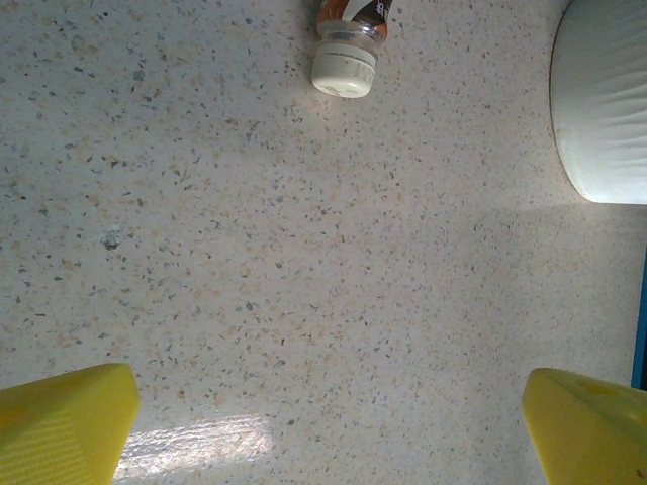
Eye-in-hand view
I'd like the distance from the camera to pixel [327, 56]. 19.6 cm
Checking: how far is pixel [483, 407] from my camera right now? 32.9 cm
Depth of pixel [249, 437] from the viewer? 20.7 cm
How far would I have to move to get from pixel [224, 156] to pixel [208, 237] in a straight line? 4.0 cm
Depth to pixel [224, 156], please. 19.1 cm
